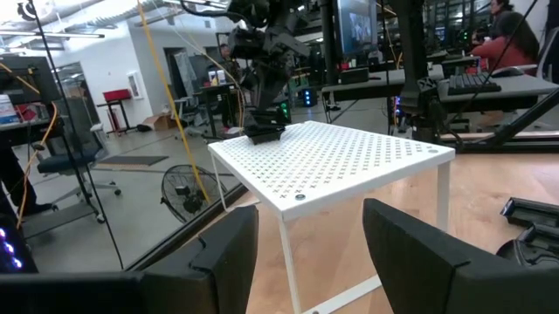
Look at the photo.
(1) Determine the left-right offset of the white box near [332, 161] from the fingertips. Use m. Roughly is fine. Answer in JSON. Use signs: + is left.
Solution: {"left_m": -0.05}
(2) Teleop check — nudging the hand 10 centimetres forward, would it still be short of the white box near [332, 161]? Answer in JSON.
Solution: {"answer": true}
